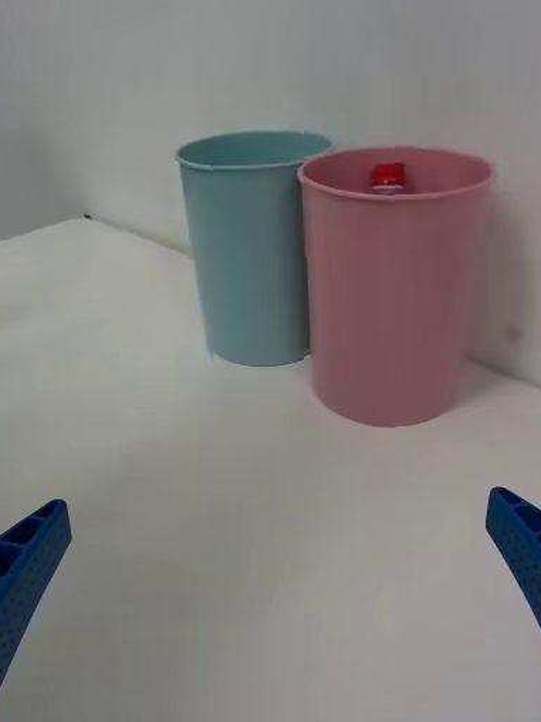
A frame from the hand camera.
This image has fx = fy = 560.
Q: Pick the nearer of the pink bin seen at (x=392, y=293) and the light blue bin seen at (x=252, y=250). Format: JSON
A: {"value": "pink bin"}
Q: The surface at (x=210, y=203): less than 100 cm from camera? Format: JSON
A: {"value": true}
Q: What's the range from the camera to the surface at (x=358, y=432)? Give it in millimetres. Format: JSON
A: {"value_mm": 527}
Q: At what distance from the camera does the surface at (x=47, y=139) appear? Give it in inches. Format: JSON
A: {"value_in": 42.6}
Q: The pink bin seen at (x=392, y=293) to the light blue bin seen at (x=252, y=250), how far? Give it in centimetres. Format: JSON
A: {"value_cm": 16.1}
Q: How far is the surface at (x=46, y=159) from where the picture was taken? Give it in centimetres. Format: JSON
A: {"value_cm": 112.3}
